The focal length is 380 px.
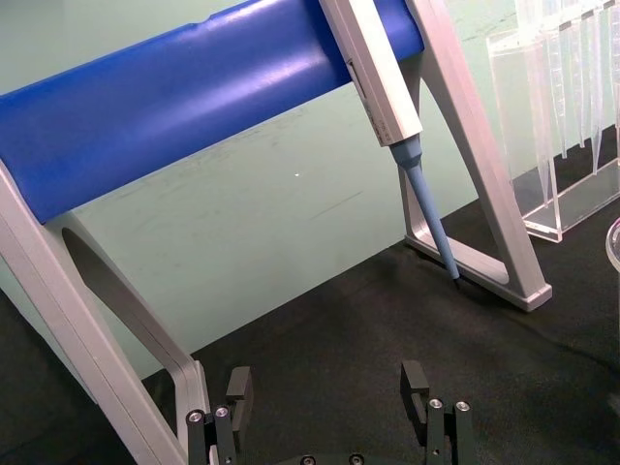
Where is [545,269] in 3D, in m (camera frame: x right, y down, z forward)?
(0.198, 0.036, 0.320)

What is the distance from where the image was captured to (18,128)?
0.202m

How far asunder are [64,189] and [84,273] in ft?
0.277

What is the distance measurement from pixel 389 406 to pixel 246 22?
0.265 metres

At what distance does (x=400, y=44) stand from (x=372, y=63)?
51mm

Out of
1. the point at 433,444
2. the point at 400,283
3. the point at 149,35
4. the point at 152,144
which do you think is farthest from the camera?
the point at 149,35

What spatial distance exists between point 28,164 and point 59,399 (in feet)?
1.861

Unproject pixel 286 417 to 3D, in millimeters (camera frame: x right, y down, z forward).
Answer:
(-19, 144, 288)

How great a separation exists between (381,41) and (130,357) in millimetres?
706

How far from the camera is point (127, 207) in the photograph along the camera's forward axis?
63.0 cm

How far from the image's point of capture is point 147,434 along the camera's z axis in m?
0.215

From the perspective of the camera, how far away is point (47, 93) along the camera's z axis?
20.5 cm

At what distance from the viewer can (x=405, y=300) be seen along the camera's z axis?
0.348m

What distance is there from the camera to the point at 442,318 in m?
0.312

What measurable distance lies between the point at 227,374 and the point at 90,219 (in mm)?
413

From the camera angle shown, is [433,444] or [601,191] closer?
[433,444]

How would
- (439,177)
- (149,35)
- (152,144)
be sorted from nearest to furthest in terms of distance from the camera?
(152,144) → (149,35) → (439,177)

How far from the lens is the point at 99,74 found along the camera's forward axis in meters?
0.210

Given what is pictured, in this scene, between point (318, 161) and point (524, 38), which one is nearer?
point (524, 38)

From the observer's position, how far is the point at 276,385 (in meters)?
0.321

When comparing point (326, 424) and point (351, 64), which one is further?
point (326, 424)

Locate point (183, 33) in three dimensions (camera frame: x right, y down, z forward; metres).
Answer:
(-0.074, -0.112, 0.219)

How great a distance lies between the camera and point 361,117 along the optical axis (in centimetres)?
70.7
